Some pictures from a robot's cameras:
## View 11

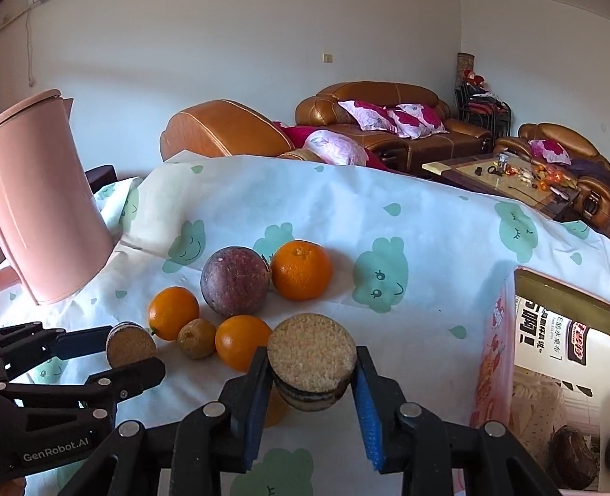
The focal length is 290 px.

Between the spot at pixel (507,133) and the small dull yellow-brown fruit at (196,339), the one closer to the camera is the small dull yellow-brown fruit at (196,339).
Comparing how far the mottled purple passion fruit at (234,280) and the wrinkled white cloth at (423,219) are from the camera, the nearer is the mottled purple passion fruit.
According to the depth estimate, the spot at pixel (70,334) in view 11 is 14.5 centimetres from the camera.
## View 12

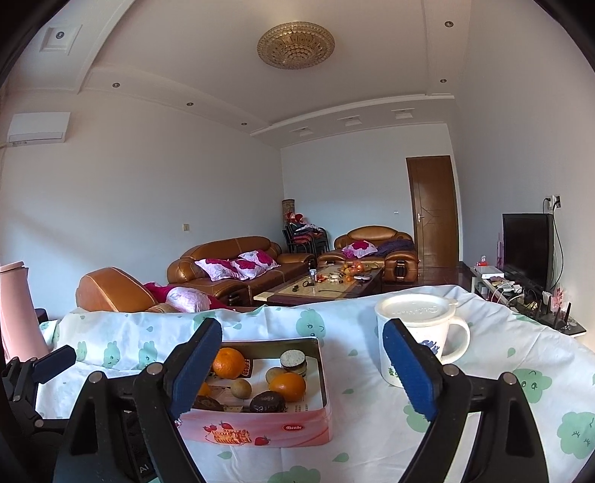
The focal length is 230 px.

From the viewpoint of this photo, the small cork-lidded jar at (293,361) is 26.7 centimetres away.
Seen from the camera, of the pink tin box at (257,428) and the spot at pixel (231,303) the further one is the spot at pixel (231,303).
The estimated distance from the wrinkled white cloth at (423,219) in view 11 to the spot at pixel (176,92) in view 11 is 226.8 centimetres.
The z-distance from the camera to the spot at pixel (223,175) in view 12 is 350.8 centimetres.
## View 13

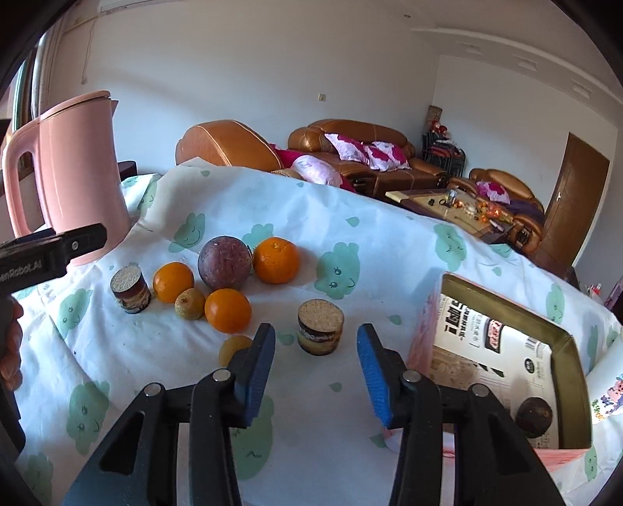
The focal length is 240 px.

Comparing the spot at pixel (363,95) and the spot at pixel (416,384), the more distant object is the spot at pixel (363,95).
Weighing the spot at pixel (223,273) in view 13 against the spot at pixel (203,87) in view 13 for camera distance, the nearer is the spot at pixel (223,273) in view 13.
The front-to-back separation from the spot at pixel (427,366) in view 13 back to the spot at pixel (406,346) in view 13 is 6.8 centimetres.
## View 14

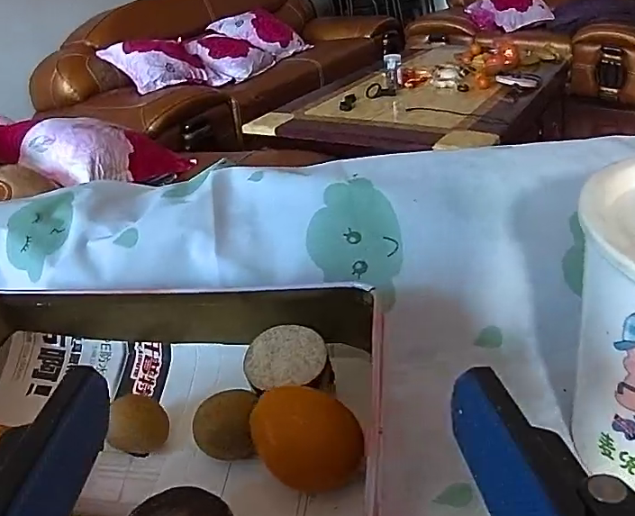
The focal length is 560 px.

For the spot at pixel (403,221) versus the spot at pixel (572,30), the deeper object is the spot at pixel (572,30).
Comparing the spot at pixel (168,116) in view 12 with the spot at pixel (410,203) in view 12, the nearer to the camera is the spot at pixel (168,116) in view 12.
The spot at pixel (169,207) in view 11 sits 28.9 centimetres from the camera.
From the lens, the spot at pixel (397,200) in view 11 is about 22.9 centimetres away.
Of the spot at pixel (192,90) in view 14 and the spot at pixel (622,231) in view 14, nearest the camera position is the spot at pixel (622,231) in view 14.
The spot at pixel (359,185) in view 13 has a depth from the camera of 202.4 centimetres.
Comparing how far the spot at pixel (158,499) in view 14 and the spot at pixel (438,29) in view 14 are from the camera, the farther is the spot at pixel (438,29) in view 14.
